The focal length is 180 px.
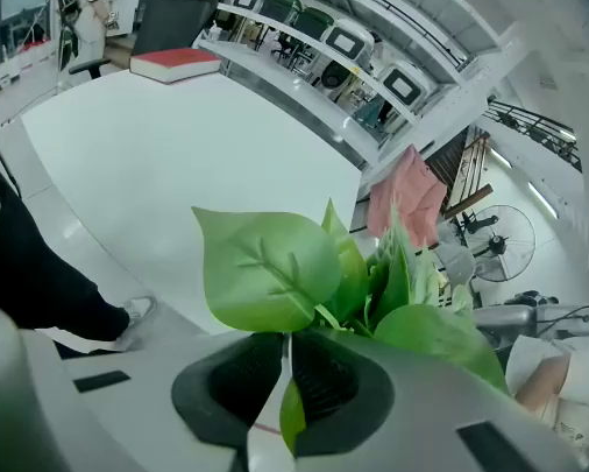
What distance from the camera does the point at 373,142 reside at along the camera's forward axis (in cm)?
152.1

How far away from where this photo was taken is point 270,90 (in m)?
1.827

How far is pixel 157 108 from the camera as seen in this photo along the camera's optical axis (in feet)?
0.904

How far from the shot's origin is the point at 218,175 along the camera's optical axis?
28.6 centimetres

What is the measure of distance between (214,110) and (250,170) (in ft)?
0.728

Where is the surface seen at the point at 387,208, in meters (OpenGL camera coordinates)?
(0.743, 0.223, -1.312)

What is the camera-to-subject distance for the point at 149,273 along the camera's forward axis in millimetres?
180

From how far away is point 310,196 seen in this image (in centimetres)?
38.8

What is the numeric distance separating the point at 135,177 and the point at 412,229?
1.840 meters

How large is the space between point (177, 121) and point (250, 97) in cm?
29.4

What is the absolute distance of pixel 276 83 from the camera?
1104 mm

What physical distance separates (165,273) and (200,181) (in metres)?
0.158

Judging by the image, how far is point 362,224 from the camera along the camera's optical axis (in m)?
1.810

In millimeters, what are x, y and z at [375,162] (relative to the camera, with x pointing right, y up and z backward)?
(644, 579, -1268)

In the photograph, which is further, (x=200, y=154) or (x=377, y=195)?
(x=377, y=195)

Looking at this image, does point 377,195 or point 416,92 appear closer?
point 416,92

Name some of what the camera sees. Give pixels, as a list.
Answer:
- leaves (276, 268)
